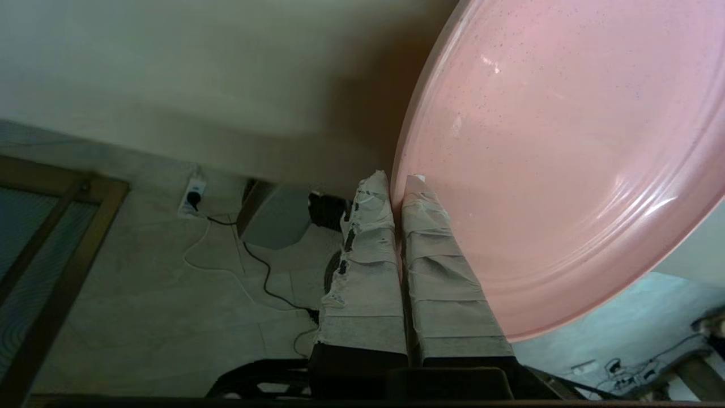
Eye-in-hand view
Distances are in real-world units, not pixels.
d(the point at (220, 249), the point at (238, 247)) - 0.07 m.
the point at (197, 285) behind the point at (114, 242) (depth) - 0.20 m.
the point at (217, 277) distance from lens - 1.51 m.
the point at (238, 247) distance from lens - 1.42 m.
proximity winner the point at (707, 382) vs the point at (220, 249) - The point at (220, 249).
dist the point at (707, 382) to the point at (22, 153) - 4.09 m.
